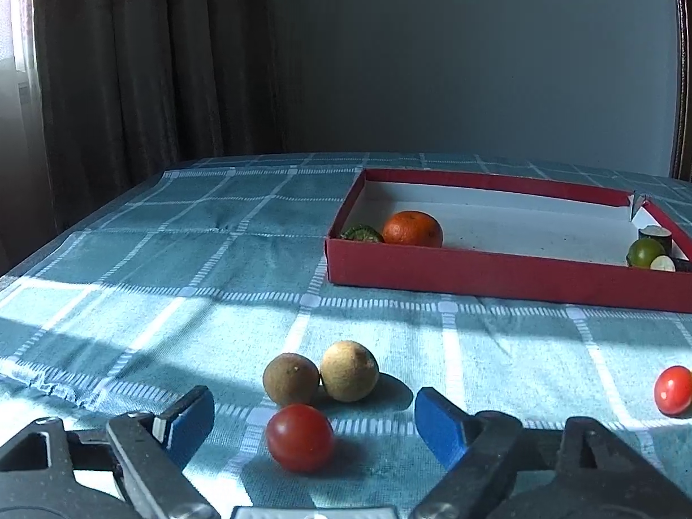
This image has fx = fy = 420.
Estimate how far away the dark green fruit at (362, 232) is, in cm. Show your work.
Real size ~ 2.5 cm
Edges: (344, 231), (380, 234)
Apparent size = sqrt((380 - 344)**2 + (234 - 231)**2) = 36 px
Distance = focal length * real size / apparent size = 420 * 2.5 / 36 = 29.2 cm
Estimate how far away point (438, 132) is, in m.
1.150
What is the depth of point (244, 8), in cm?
106.1
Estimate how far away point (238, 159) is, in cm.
67.7
